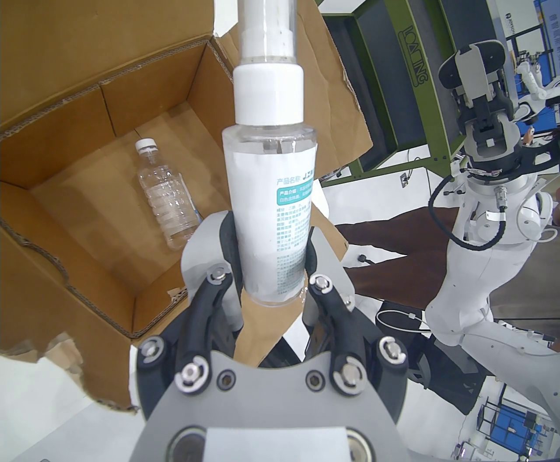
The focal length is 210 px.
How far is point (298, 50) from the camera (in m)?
0.24
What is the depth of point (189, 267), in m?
0.09
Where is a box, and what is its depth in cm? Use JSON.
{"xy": [65, 109], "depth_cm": 19.1}
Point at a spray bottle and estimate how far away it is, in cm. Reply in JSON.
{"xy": [271, 197], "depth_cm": 8.5}
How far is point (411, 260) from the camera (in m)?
0.74
